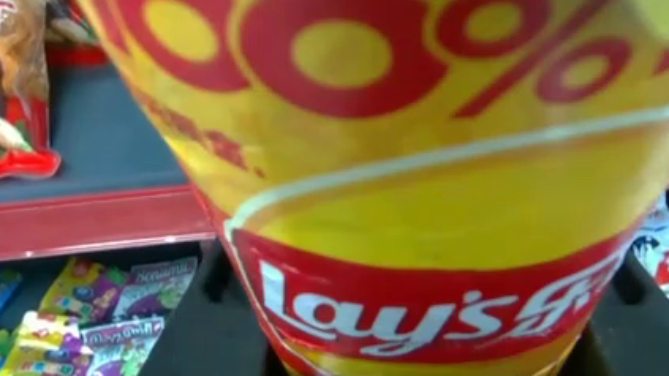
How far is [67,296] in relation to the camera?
766 mm

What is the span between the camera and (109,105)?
1.399ft

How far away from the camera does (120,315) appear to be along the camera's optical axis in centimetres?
73.8

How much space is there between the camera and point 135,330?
0.70 metres

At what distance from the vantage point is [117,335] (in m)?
0.70

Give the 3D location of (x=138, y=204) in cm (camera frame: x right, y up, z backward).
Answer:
(-13.0, -1.1, -35.6)

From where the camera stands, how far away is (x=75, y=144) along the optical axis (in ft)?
1.28

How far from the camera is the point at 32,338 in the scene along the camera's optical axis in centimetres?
72.6

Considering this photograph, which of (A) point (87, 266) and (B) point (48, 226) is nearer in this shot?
(B) point (48, 226)

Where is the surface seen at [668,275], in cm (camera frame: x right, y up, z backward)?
(46.7, -12.3, -70.5)

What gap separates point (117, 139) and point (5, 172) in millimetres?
73

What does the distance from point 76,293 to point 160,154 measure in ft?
1.63

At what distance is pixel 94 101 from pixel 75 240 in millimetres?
123

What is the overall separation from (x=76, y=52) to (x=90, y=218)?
19.4 cm

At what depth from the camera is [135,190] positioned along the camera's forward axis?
0.35 meters
